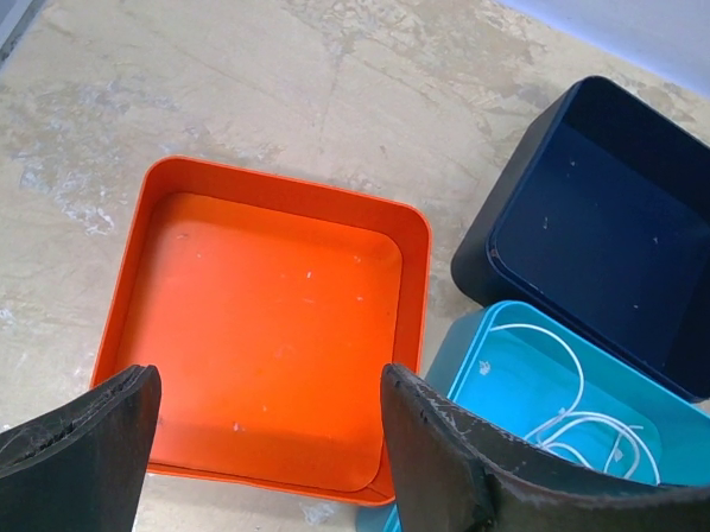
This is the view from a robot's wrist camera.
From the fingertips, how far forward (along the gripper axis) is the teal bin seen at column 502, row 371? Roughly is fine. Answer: Looks like 124 mm.
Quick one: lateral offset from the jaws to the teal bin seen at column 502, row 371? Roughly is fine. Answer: Should be 159 mm right.
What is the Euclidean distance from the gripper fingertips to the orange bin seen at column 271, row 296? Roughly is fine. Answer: 210 mm.
